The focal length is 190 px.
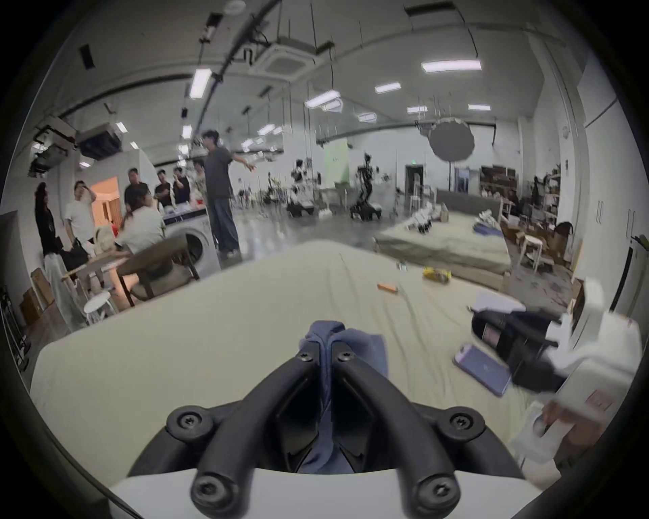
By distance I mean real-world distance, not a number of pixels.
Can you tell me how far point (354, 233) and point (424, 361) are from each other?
3075 mm

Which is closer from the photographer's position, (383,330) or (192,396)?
(192,396)

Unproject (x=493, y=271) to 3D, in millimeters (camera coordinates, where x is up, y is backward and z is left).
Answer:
(-84, -1017, -1204)

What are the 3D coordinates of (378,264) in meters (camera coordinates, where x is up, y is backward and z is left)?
(-0.020, -0.852, -0.242)

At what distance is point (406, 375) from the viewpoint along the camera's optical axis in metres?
0.337

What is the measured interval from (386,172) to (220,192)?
3.850m

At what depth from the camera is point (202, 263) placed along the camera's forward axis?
5.566ft

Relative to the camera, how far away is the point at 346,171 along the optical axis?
16.332ft

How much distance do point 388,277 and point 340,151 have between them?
525.8cm

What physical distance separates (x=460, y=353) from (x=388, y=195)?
4851 mm

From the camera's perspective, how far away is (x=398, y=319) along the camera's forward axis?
505mm

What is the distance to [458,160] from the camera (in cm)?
249.4

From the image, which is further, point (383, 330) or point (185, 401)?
point (383, 330)

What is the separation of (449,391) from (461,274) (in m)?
1.215

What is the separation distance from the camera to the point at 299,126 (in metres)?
6.056

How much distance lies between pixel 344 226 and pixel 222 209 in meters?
2.377

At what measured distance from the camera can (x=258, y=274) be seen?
81.8 cm

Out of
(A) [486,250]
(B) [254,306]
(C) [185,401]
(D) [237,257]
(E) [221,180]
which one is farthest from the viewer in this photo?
(D) [237,257]

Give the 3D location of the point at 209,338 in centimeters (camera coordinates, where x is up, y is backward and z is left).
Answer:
(-22.4, -45.3, 33.0)

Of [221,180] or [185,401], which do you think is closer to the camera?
[185,401]

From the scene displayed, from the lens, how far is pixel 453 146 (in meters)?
2.379

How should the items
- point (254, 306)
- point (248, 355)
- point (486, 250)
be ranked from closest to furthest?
point (248, 355) → point (254, 306) → point (486, 250)

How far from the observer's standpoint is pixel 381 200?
481.1 cm
